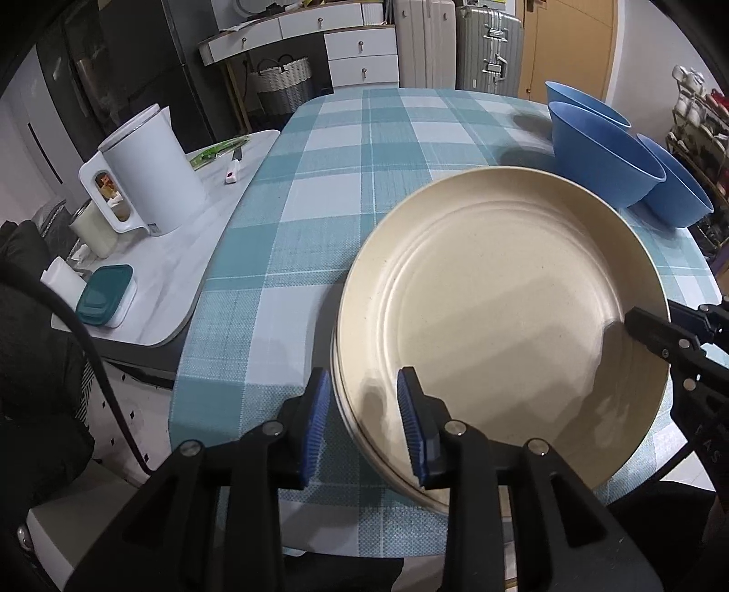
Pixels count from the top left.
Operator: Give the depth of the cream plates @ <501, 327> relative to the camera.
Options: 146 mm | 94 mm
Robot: 146 mm
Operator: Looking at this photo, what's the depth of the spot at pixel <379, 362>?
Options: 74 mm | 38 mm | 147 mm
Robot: 147 mm
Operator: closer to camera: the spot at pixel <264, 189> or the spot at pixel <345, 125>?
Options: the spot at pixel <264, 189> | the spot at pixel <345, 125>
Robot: the spot at pixel <264, 189>
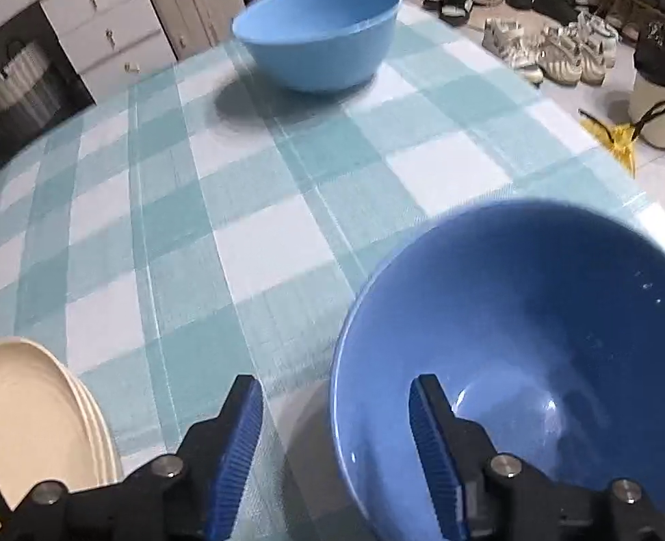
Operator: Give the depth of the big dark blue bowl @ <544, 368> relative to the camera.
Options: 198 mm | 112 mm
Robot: 198 mm
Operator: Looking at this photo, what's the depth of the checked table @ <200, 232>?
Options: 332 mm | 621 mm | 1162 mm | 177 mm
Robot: 332 mm
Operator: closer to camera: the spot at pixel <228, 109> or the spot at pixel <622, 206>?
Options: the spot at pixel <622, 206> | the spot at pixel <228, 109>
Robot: the spot at pixel <622, 206>
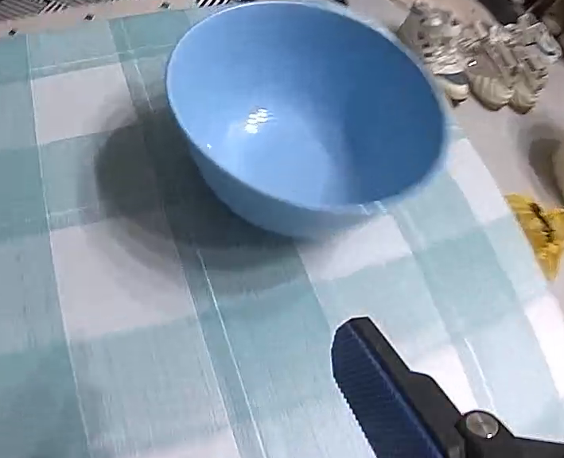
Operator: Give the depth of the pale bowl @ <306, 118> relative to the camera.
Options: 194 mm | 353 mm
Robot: 353 mm
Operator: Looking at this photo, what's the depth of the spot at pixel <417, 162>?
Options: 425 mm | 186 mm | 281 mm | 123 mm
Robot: 281 mm
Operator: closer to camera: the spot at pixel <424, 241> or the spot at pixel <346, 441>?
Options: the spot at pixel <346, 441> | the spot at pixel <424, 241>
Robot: the spot at pixel <346, 441>
